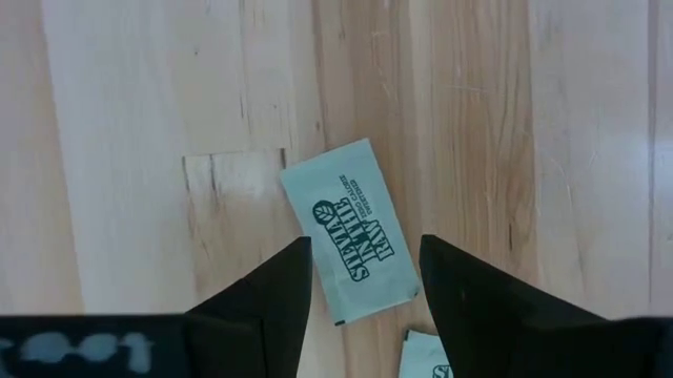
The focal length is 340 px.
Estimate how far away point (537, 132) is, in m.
0.126
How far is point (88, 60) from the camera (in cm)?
12.1
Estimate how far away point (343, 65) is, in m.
0.123
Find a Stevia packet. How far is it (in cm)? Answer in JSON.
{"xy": [349, 231], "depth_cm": 12.6}
